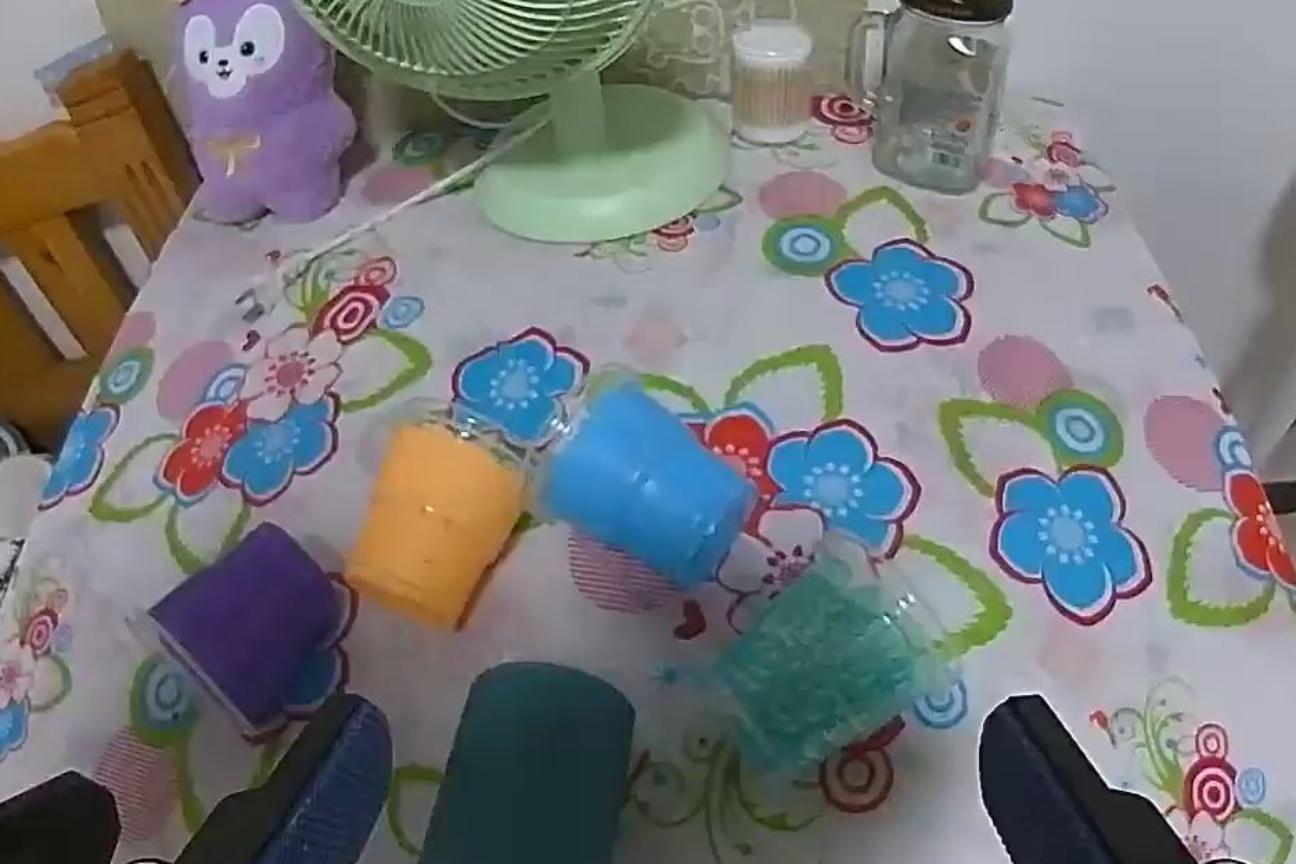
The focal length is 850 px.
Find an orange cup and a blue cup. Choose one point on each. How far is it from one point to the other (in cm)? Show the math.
Orange cup: at (431, 526), depth ≈ 33.5 cm
Blue cup: at (644, 481), depth ≈ 33.8 cm
Gap across the image ≈ 8.9 cm
Depth gap = 33.8 - 33.5 = 0.3 cm
Straight-line distance = √(gap across the image² + depth gap²) = √(8.9² + 0.3²) = 8.9 cm
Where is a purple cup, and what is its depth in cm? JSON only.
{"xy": [254, 623], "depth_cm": 32.1}
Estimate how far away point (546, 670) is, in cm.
30.2
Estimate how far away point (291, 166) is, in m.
0.53
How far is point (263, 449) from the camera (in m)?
0.44
